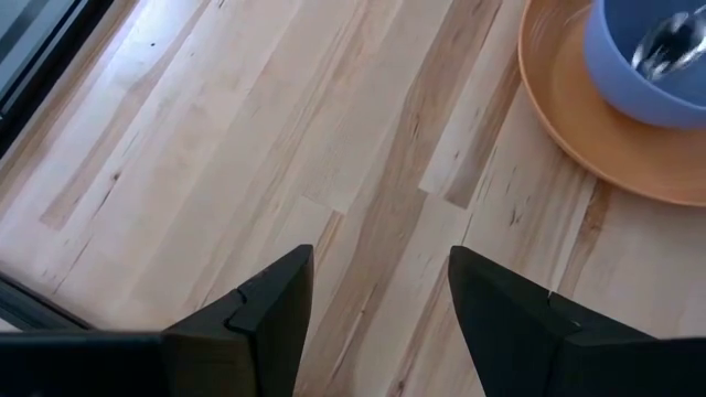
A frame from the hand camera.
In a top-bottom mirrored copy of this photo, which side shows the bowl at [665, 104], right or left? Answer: Right
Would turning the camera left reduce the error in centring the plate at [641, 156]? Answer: No
